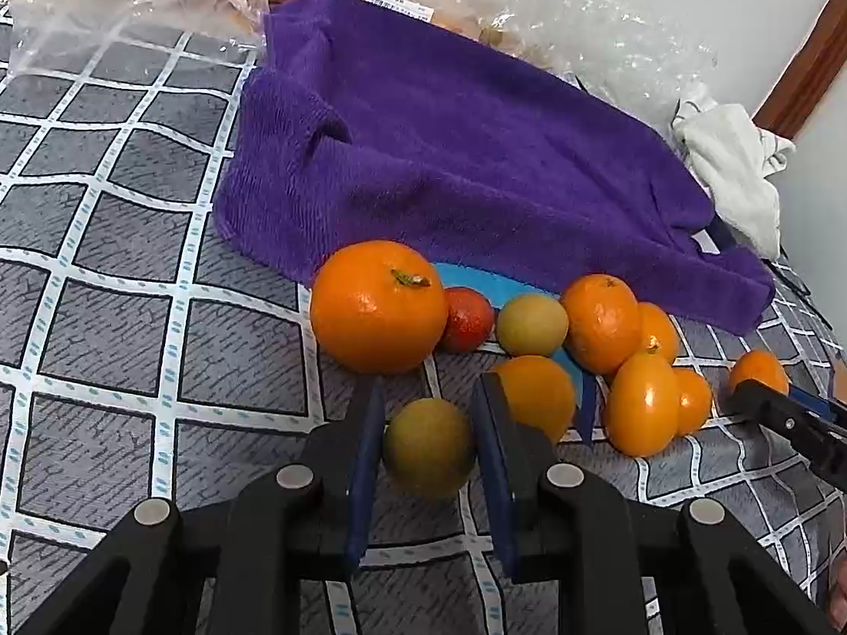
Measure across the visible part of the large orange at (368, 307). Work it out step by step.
Real size ≈ 4.0 cm
Edge pixels: (310, 307), (446, 307)
Size in the image = 446 - 310 = 136 px
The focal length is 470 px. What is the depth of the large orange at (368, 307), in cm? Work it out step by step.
Depth = focal length × real size / size in the image = 470 × 4.0 / 136 = 13.8 cm
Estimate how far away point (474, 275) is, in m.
0.20
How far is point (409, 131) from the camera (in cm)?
25.3
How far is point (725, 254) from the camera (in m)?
0.32
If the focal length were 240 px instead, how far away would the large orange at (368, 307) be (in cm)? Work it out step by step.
Depth = focal length × real size / size in the image = 240 × 4.0 / 136 = 7.1 cm
